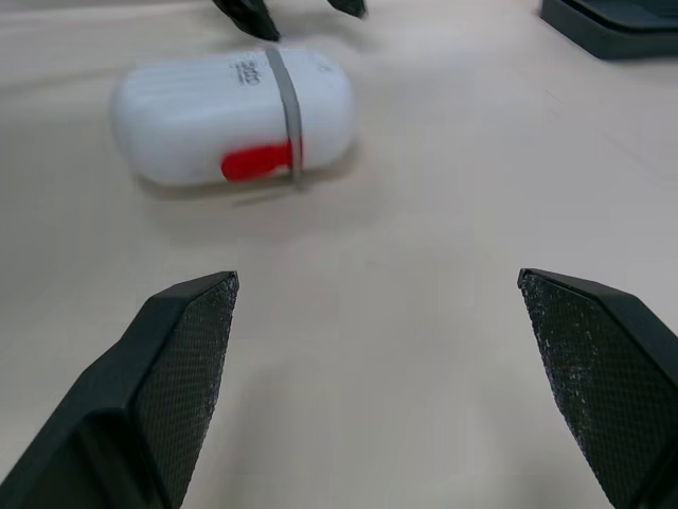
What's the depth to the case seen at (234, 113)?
I'd estimate 170 mm.
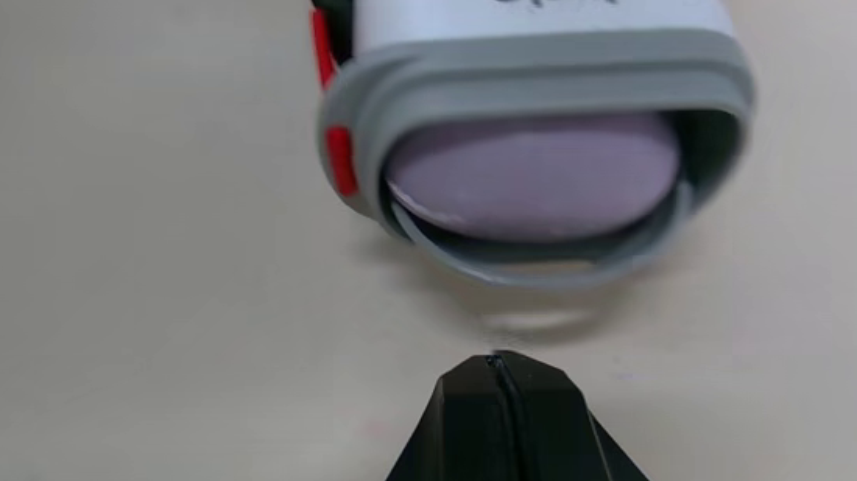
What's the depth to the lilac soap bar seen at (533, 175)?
I'd estimate 98 mm.
